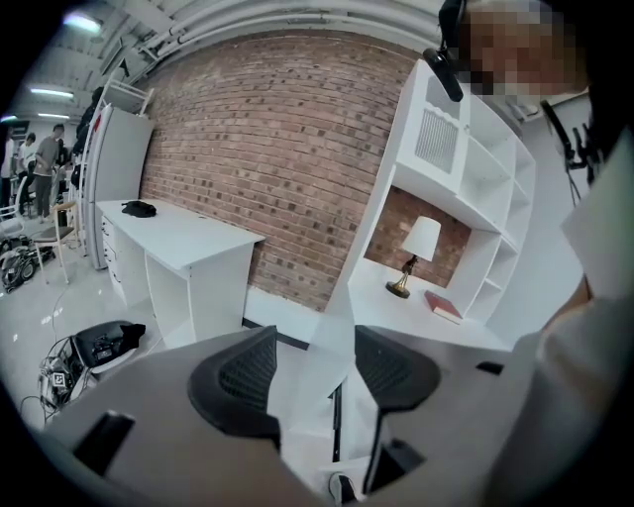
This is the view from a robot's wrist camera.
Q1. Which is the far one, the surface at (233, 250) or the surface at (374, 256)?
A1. the surface at (374, 256)

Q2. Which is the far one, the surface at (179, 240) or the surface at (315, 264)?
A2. the surface at (315, 264)

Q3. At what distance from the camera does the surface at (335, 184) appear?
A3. 32.2in

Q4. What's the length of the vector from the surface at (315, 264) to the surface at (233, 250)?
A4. 19.5in

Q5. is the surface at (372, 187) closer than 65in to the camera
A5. yes

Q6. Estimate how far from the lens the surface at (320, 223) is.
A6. 34.7in

